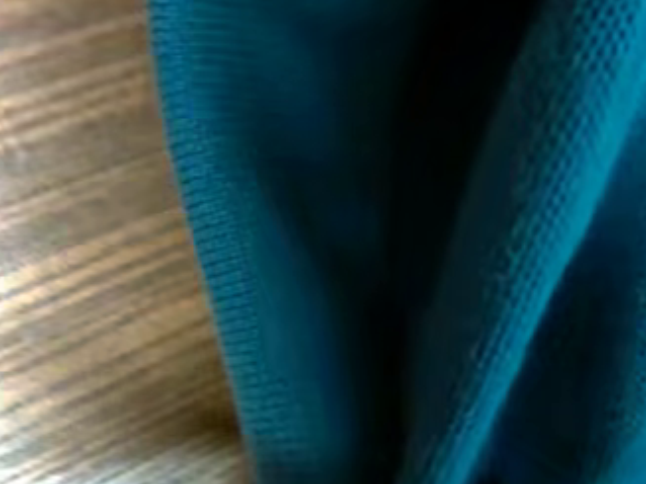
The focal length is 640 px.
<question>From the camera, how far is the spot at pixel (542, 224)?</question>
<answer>Around 2.9in.</answer>
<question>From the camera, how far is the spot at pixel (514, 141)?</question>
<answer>Around 2.9in.</answer>
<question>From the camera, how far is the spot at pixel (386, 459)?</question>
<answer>Around 3.4in.</answer>
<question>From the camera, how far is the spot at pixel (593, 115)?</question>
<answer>Around 2.8in.</answer>
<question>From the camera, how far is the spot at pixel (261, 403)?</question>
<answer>Around 3.2in.</answer>
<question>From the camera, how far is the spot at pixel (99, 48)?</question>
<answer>Around 3.4in.</answer>
